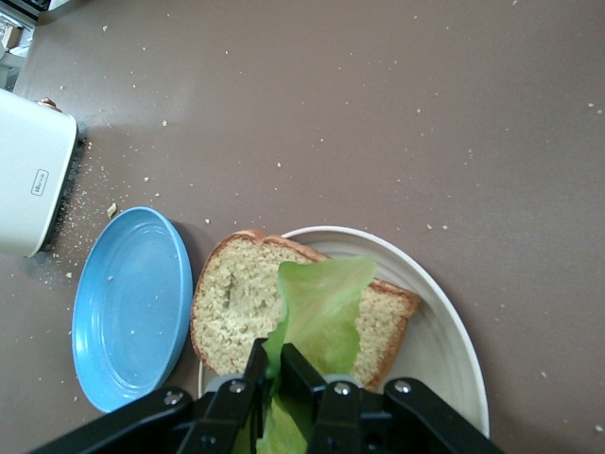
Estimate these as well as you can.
Is the distance from the camera to the spot at pixel (232, 349) smaller than the distance from the camera to the spot at pixel (148, 217)? (Y/N)

Y

Can you tell how much farther the camera is from the spot at pixel (478, 24) than from the spot at pixel (216, 416)? Use centimetres.

13.7 centimeters

